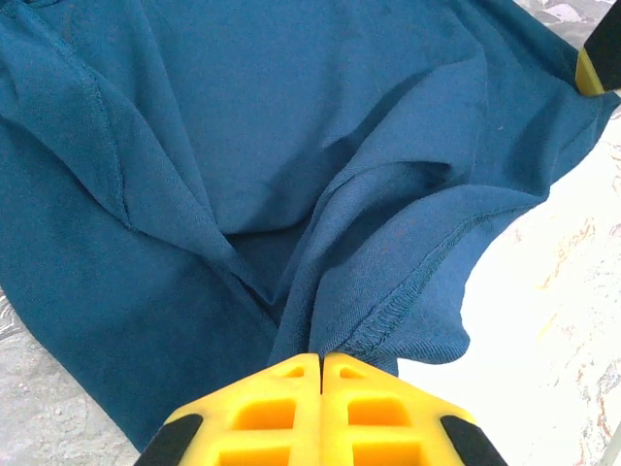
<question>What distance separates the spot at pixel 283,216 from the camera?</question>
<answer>19.8cm</answer>
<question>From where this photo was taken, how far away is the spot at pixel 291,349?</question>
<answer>12.7cm</answer>
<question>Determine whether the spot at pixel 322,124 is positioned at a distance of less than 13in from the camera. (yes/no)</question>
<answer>yes</answer>
